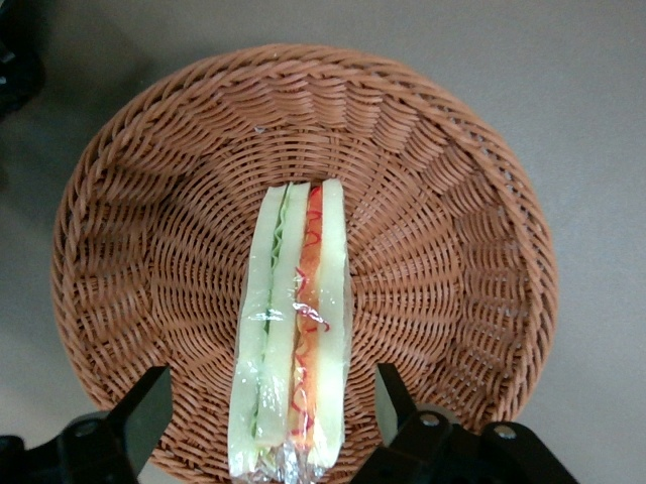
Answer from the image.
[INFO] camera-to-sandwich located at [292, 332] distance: 184 mm
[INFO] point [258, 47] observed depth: 190 mm
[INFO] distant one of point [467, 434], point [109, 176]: point [109, 176]
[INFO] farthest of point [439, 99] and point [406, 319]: point [406, 319]
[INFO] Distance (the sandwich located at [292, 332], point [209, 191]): 117 mm
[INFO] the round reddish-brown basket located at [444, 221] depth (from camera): 249 mm
